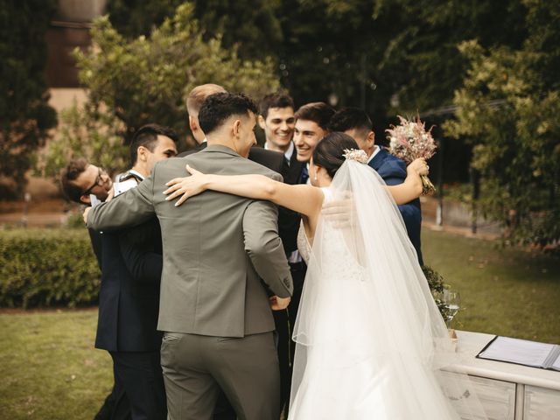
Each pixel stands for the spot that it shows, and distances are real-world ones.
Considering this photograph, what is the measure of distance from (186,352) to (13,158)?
11.9 m

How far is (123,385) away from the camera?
334cm

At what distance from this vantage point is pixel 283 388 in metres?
3.98

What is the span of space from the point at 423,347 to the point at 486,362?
440mm

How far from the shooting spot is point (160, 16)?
13.7m

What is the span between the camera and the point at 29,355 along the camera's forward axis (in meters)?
5.84

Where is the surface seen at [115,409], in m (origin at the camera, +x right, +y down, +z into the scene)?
(-1.03, 1.26, 3.70)

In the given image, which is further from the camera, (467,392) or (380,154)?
(380,154)

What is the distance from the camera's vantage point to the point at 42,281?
7.48 m

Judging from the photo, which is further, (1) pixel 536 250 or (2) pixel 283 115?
(1) pixel 536 250

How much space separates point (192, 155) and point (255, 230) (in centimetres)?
57

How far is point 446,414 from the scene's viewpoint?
2723 millimetres

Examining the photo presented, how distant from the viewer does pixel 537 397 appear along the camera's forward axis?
2814 mm

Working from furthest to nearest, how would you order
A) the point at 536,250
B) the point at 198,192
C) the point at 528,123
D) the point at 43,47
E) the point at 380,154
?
the point at 43,47, the point at 536,250, the point at 528,123, the point at 380,154, the point at 198,192

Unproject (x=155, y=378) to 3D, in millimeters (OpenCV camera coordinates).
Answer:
(-700, 945, 3291)

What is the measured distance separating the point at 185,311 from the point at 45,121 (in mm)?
12188

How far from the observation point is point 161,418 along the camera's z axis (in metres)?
3.29

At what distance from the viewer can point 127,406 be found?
145 inches

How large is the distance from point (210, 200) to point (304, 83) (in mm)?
19045

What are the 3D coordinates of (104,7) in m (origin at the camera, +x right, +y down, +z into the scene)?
(-4.43, -5.11, 14.80)

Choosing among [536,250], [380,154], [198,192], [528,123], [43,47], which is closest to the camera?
[198,192]

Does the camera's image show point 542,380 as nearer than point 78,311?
Yes

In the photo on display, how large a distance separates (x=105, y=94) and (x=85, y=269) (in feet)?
8.32
